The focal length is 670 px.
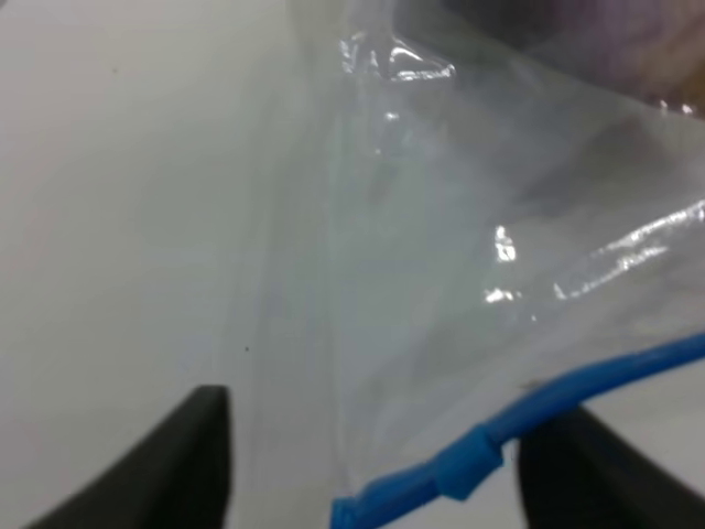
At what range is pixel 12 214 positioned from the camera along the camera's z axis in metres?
0.253

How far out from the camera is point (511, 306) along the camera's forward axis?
0.174 metres

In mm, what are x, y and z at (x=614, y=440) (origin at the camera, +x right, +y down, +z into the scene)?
(37, 25, 98)

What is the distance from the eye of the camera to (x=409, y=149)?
0.194 meters

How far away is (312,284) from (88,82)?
0.422ft

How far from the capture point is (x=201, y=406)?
110 mm

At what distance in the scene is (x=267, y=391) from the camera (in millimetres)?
197

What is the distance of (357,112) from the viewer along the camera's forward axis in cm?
20.9

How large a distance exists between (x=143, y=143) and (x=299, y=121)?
6.1 cm

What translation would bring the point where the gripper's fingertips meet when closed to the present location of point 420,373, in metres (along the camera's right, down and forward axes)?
(0.013, -0.002, 0.057)

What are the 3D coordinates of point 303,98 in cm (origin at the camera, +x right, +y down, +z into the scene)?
(-1.8, -5.6, 22.1)

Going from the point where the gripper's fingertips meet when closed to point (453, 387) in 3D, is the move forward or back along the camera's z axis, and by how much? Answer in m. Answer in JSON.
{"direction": "forward", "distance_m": 0.053}

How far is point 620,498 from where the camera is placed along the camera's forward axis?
8.4 centimetres

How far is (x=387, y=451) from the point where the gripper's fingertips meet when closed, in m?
0.060

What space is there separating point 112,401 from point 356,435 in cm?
8.6

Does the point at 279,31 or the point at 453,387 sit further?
the point at 279,31

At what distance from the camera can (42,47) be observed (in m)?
0.270

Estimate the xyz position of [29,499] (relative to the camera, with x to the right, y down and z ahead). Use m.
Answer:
(-0.107, 0.075, 0.219)

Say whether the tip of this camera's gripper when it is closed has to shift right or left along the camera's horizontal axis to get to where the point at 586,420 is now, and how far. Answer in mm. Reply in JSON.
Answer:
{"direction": "right", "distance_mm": 32}

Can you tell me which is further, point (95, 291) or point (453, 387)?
point (95, 291)

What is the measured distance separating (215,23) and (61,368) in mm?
132

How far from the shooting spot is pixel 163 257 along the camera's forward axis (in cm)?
22.5

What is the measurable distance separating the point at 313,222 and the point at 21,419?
12.1 centimetres

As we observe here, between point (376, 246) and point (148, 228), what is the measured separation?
0.086 meters
